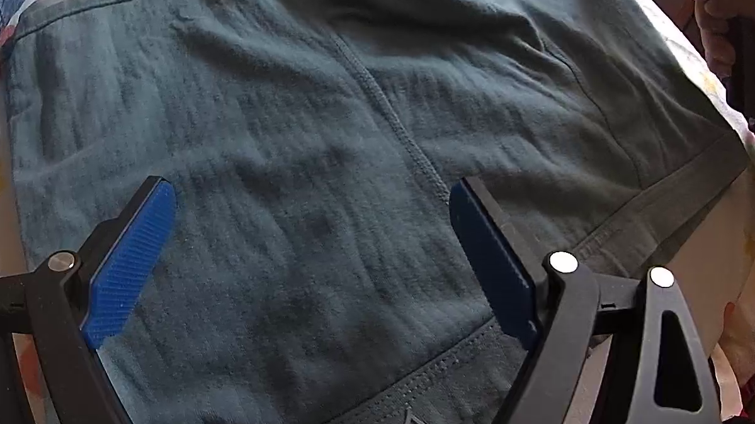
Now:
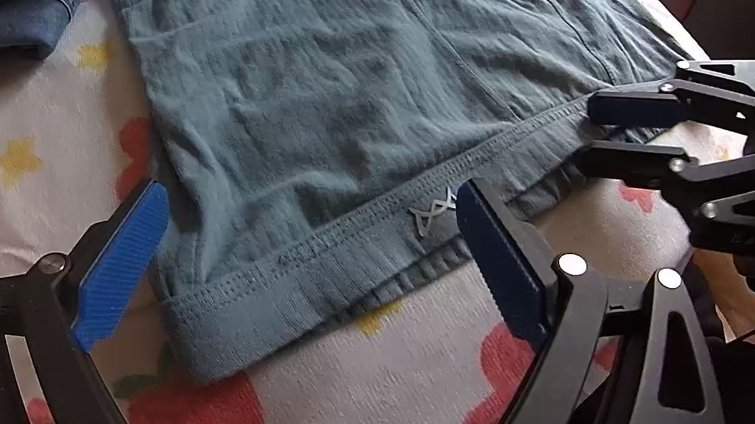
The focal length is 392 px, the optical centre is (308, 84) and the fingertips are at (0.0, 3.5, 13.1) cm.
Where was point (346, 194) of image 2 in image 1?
out of view
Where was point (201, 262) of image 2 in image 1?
out of view
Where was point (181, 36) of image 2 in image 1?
[61, 178]
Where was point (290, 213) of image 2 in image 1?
out of view
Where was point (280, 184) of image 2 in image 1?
[188, 403]
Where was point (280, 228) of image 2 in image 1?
out of view
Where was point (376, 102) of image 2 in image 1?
[316, 294]
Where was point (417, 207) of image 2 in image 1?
out of view
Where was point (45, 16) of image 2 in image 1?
out of view
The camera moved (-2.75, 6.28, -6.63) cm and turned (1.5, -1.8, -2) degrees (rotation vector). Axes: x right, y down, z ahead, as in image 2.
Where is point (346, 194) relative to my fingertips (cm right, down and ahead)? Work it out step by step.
Same point in image 1: out of view, so can't triangulate
Depth by eye ≈ 14.8 cm
Right of the camera ≈ 1.5 cm
Down from the camera ≈ 4.3 cm
Offset = (right, down, depth) − fingertips = (1.5, 4.3, 14.8) − (0.0, 3.5, 13.1) = (1.5, 0.8, 1.7) cm
Would closing now pinch that exact spot? maybe
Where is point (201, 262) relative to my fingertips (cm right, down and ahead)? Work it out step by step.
Same point in image 1: out of view, so can't triangulate
Depth by eye ≈ 11.8 cm
Right of the camera ≈ -3.6 cm
Down from the camera ≈ 6.0 cm
Offset = (right, down, depth) − fingertips = (-3.6, 6.0, 11.8) − (0.0, 3.5, 13.1) = (-3.6, 2.5, -1.3) cm
Would closing now pinch that exact spot? no
